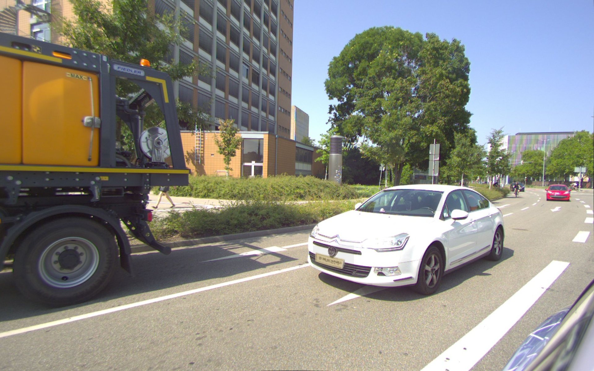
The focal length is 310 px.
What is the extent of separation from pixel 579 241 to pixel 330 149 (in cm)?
1525

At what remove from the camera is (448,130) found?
37.7 metres

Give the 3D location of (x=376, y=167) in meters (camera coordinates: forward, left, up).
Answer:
(45.80, -12.50, 2.13)

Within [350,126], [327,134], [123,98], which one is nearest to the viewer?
[123,98]

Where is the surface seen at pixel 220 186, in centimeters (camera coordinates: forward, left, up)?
(1920, 453, -26)

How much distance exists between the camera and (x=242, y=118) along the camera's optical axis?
4639 centimetres

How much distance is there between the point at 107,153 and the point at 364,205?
4.97 meters

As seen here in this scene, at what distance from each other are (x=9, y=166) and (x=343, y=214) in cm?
435

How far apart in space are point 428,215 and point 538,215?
13768 millimetres

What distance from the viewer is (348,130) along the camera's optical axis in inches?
1617

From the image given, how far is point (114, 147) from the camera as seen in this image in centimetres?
596

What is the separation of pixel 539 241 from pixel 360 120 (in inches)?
1199

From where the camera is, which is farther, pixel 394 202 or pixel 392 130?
pixel 392 130

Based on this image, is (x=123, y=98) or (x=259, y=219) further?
(x=259, y=219)

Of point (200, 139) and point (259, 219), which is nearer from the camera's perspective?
point (259, 219)

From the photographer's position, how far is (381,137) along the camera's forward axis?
14.1 m

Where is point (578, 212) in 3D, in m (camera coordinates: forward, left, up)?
(15.44, -14.34, -1.50)

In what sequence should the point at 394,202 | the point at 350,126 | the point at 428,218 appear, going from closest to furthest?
the point at 428,218, the point at 394,202, the point at 350,126

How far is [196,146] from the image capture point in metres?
27.8

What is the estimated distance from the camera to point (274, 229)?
8896 mm

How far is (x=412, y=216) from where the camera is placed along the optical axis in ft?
14.6

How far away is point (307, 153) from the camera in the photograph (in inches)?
1423

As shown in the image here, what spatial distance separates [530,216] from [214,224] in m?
13.8
